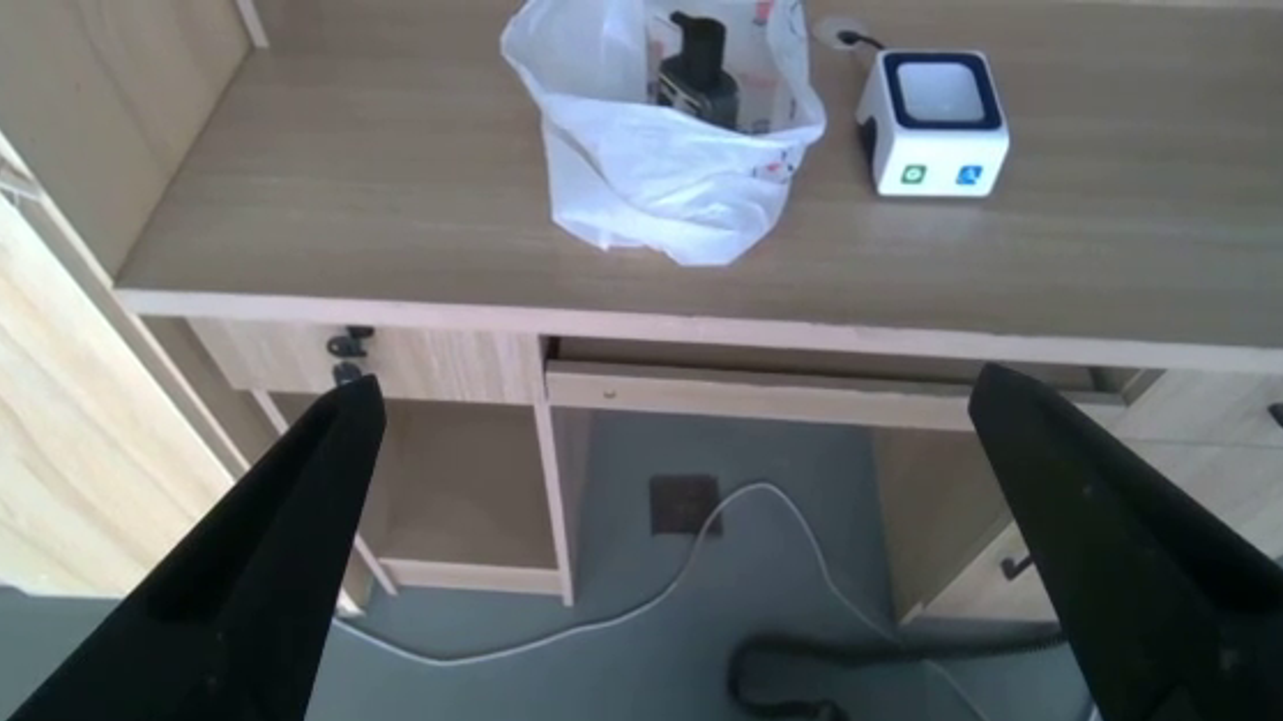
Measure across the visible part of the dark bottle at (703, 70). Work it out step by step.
Actual span ~ 5.1 cm
Edges: (661, 62), (731, 76)
Span in pixels = sqrt((731 - 661)**2 + (76 - 62)**2) = 71 px
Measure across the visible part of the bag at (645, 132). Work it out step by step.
Actual span ~ 20.5 cm
Edges: (544, 132), (823, 132)
Span in pixels = 823 - 544 = 279 px
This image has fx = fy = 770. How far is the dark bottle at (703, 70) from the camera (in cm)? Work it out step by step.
Distance = focal length * actual span / span in pixels = 770 * 5.1 / 71 = 55.3 cm
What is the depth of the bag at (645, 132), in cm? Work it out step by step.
Distance = focal length * actual span / span in pixels = 770 * 20.5 / 279 = 56.6 cm
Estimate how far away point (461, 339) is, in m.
0.593
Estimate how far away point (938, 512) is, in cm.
99.7
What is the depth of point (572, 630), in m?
1.128
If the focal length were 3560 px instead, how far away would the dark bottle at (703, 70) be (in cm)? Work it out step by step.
Distance = focal length * actual span / span in pixels = 3560 * 5.1 / 71 = 255.7 cm
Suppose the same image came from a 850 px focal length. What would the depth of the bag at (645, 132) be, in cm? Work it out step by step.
Distance = focal length * actual span / span in pixels = 850 * 20.5 / 279 = 62.5 cm
